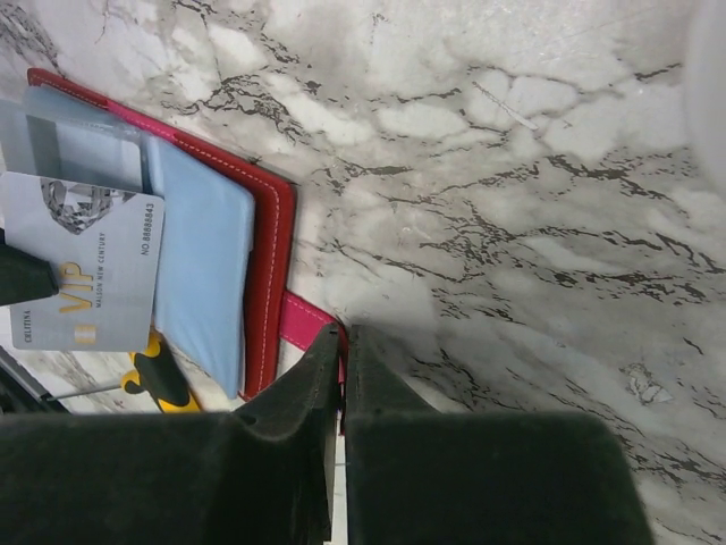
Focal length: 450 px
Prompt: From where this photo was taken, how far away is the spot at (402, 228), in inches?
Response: The camera is 5.0 inches from the spot at (402, 228).

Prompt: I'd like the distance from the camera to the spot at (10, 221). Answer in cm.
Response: It's about 16.6 centimetres away.

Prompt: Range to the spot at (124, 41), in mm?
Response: About 164 millimetres from the camera.

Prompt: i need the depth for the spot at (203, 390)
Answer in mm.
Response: Estimated at 229 millimetres.

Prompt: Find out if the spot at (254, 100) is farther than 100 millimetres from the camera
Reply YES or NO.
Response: YES

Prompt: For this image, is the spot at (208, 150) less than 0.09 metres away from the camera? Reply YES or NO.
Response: NO

